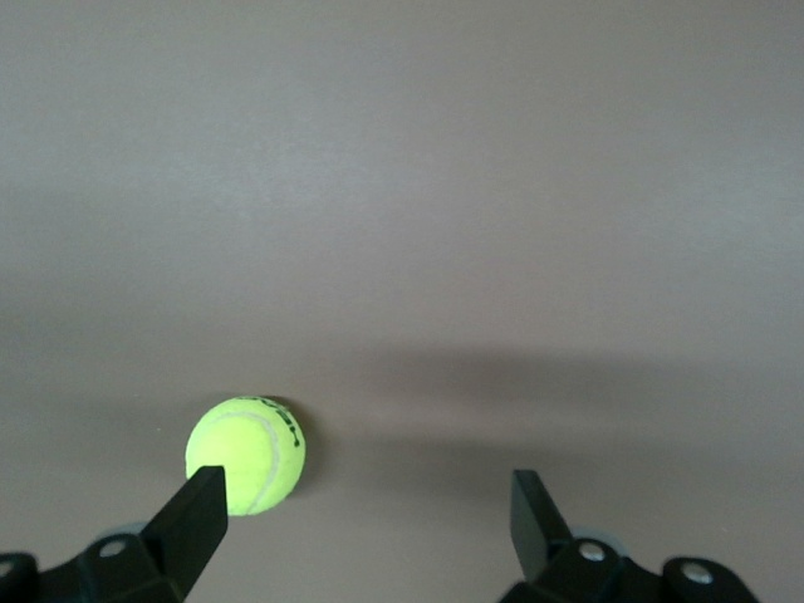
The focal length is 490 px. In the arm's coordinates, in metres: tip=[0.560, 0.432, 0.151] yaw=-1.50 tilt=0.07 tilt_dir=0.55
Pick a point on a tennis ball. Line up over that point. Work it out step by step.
Tennis ball: at (249, 434)
Spot straight below the gripper: (392, 386)
Offset right in the image ≈ -0.079 m
Offset up in the image ≈ -0.018 m
Image right, in the arm's axes = (cos(yaw), sin(yaw)) = (cos(-1.50), sin(-1.50)) = (0.071, -0.997)
Image up, in the arm's axes = (-sin(yaw), cos(yaw)) = (0.997, 0.071)
Move = offset right × image right + offset up × image up = -0.079 × (0.071, -0.997) + (-0.018) × (0.997, 0.071) = (-0.024, 0.077) m
Target = tip + move = (0.560, 0.432) + (-0.024, 0.077) = (0.536, 0.509) m
Length of the move = √((-0.024)² + 0.077²) = 0.081 m
Lined up already (within 0.02 m)? 0.081 ≥ 0.02, so no
